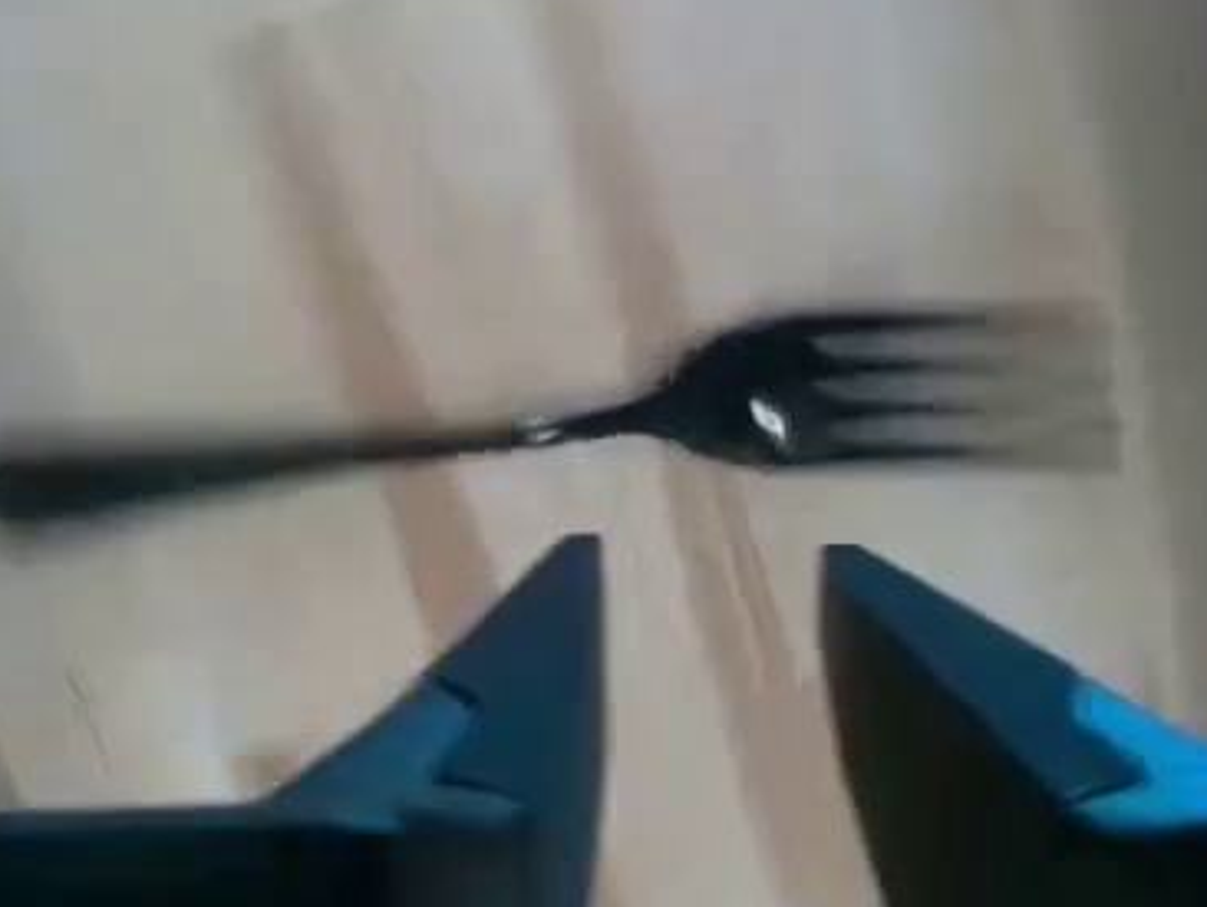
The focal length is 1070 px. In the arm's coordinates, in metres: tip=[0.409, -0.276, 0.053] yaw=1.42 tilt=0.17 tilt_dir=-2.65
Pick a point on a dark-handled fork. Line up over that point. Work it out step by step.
Dark-handled fork: at (555, 433)
Where the gripper would land: (744, 446)
Offset right in the image ≈ -0.028 m
Offset up in the image ≈ 0.001 m
Image right, in the arm's axes = (cos(yaw), sin(yaw)) = (cos(1.42), sin(1.42)) = (0.150, 0.989)
Image up, in the arm's axes = (-sin(yaw), cos(yaw)) = (-0.989, 0.150)
Move = offset right · image right + offset up · image up = -0.028 · (0.150, 0.989) + 0.001 · (-0.989, 0.150) = (-0.005, -0.028) m
Target = tip + move = (0.409, -0.276) + (-0.005, -0.028) = (0.404, -0.304) m
Distance to move = √((-0.005)² + (-0.028)²) = 0.028 m
Already lined up (within 0.02 m)? 0.028 ≥ 0.02, so no
